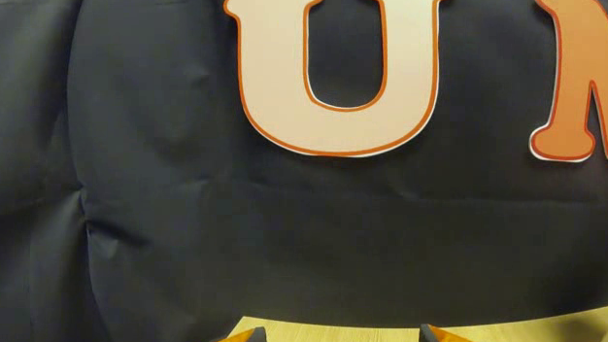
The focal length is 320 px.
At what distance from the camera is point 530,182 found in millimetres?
367

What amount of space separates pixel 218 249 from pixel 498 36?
0.59 m

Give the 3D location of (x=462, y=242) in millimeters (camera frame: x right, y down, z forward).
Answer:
(246, 124, 426)

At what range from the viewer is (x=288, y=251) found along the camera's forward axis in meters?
0.51

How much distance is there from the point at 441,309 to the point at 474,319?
8.4 centimetres

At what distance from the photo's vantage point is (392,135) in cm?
40.0

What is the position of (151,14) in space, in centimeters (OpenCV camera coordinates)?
(-24.7, -28.2, 38.9)

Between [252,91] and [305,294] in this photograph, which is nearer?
[252,91]

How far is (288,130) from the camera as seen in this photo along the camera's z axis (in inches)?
17.04

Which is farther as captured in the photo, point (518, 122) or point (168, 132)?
point (168, 132)

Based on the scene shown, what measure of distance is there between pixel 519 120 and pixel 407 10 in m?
0.23

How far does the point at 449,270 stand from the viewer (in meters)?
0.45

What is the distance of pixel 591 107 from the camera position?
29.7 centimetres

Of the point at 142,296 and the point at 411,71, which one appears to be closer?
the point at 411,71

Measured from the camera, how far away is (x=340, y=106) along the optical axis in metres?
0.41

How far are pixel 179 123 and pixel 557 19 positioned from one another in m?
0.58

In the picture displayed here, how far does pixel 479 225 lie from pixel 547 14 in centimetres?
38.1

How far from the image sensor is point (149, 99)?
1.387ft

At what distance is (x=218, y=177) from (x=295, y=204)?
5.40 inches

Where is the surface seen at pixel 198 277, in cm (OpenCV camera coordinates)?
(-20.1, 21.8, 52.4)

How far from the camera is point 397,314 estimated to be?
0.51 m
